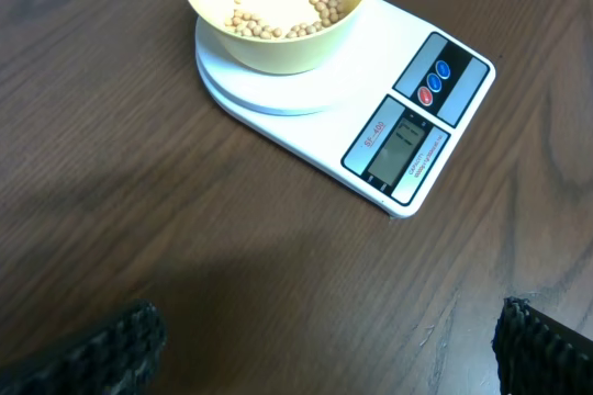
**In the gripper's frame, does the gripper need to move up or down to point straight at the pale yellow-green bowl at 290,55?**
Up

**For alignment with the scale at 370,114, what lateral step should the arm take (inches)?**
1.1 inches right

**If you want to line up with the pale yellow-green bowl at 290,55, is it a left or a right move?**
Left

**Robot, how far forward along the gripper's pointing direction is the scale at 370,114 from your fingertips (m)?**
~0.184 metres

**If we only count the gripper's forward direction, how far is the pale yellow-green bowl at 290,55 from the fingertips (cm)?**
~16.1 centimetres

